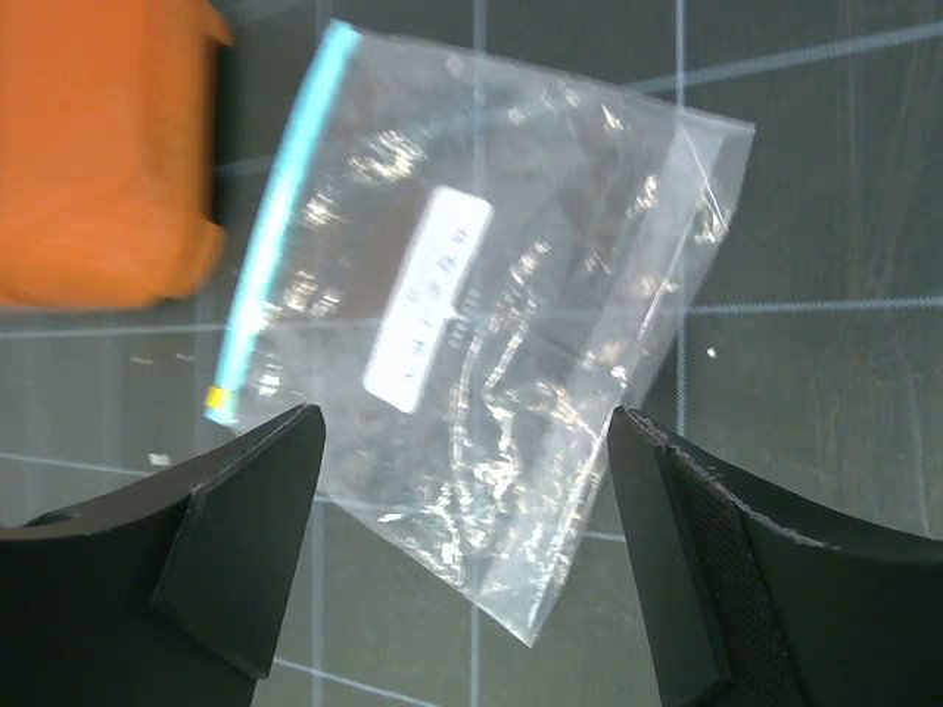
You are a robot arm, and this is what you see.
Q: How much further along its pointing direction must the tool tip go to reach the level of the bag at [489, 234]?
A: ~6.3in
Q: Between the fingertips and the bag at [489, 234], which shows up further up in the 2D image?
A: The bag at [489, 234]
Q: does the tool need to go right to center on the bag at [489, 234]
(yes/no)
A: Yes
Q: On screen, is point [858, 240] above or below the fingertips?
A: Above
